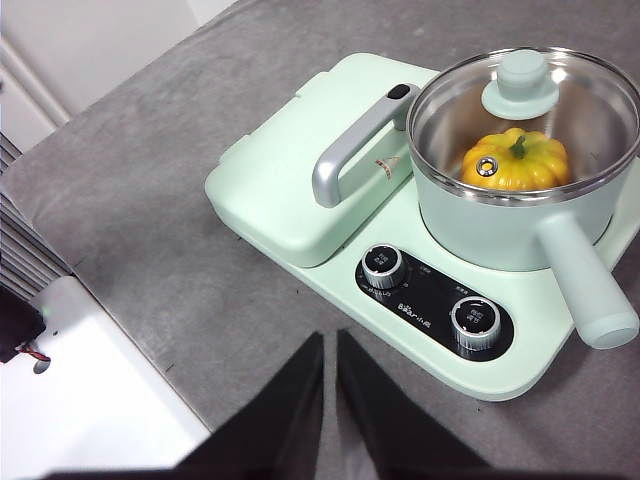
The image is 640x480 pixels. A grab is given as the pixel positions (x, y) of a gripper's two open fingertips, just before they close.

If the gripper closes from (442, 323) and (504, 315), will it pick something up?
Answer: Yes

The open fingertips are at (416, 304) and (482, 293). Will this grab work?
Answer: No

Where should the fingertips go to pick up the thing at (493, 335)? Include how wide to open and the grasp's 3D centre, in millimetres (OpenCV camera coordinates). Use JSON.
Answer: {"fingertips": [[436, 324], [515, 330]], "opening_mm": 54, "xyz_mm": [106, 64, 326]}

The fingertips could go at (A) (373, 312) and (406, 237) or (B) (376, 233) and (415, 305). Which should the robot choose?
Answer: B

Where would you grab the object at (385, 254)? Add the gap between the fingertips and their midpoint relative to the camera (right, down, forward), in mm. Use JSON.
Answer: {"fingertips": [[366, 240], [403, 307]], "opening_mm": 75, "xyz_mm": [46, 28, 374]}

